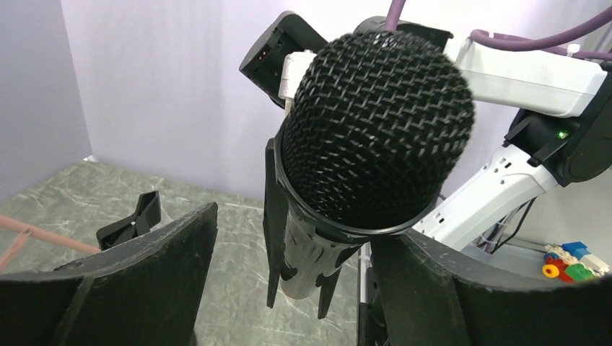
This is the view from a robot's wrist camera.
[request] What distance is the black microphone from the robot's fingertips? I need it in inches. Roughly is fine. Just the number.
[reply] 4
